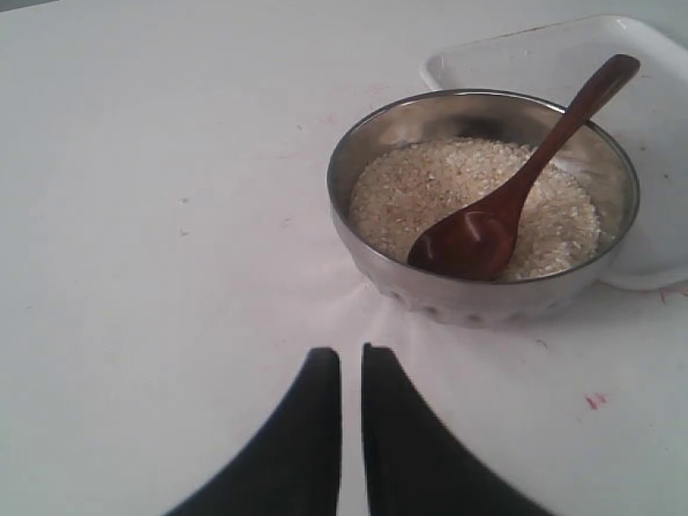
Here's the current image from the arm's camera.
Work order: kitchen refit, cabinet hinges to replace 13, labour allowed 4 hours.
(1) Which is further off, the point at x=591, y=167 or the bowl located at x=481, y=297?
Solution: point at x=591, y=167
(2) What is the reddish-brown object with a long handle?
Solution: A spoon
(3) What distance is the point at x=530, y=398 from the camera at (cm)? Number only.
Solution: 33.7
(4) From this vantage point, how far off is the point at x=51, y=356 (cm)? Number only.
Solution: 36.7
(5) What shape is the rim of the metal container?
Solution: Round
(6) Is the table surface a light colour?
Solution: Yes, the table surface is a light, whitish colour.
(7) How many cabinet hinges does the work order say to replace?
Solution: The work order says to replace 13 cabinet hinges.
